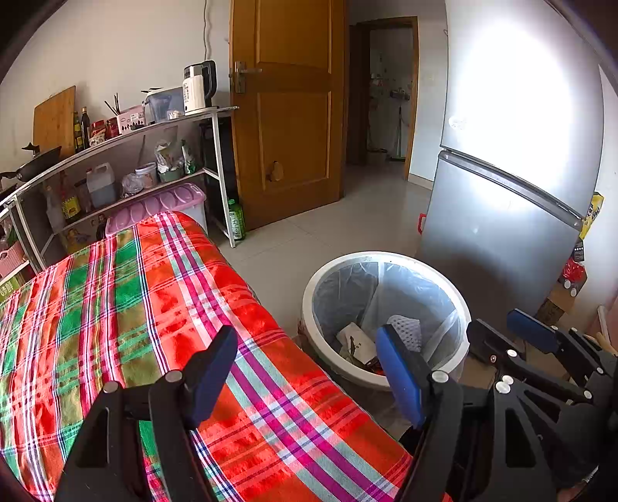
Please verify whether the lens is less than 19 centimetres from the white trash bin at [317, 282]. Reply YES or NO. NO
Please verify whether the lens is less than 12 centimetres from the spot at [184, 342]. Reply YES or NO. NO
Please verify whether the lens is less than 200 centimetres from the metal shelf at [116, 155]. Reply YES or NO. YES
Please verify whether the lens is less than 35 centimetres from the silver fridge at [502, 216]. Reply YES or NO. NO
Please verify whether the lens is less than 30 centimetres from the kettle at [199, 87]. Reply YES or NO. NO
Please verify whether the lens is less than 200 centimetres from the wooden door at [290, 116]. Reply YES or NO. YES
